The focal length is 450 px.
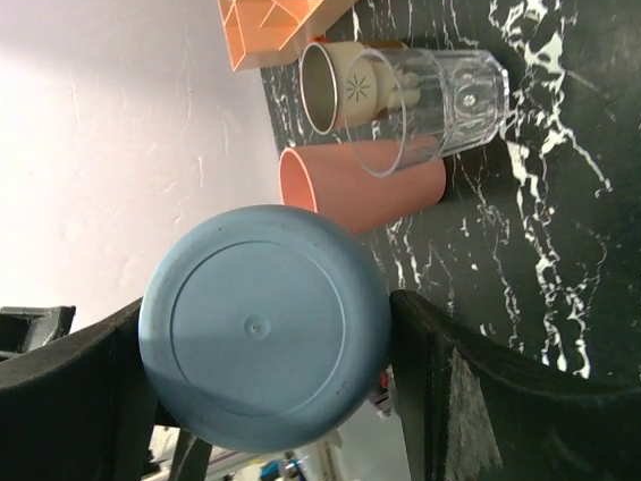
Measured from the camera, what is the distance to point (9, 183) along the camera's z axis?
2.373 feet

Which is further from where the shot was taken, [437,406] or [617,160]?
[617,160]

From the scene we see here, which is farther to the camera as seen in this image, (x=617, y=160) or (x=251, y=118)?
(x=251, y=118)

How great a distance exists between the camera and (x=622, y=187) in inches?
9.71

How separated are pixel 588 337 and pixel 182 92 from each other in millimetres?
751

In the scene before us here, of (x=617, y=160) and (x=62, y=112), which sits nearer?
(x=617, y=160)

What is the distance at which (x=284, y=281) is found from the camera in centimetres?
10.3

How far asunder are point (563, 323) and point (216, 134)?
0.69 m

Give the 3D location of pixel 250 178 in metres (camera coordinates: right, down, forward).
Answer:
(-0.137, -0.120, 0.867)

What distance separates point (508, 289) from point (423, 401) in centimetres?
26.6

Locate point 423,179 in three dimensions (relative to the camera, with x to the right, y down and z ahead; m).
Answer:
(0.086, -0.051, 0.376)

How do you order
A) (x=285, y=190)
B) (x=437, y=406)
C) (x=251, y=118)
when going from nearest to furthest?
(x=437, y=406) → (x=285, y=190) → (x=251, y=118)

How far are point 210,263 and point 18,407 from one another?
0.162ft

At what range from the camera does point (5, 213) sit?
724mm

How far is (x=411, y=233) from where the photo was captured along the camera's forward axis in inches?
18.20

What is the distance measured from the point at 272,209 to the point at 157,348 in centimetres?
4.2

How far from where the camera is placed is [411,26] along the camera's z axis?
1.257 feet

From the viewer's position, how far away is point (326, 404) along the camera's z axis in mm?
100

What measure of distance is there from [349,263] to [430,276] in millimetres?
358

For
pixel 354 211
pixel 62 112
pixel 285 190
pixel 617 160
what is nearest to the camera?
pixel 617 160

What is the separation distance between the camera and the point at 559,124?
10.74 inches

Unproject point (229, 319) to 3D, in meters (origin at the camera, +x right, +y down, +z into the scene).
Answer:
(-0.021, 0.018, 0.102)

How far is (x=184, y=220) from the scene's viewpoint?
0.83 m
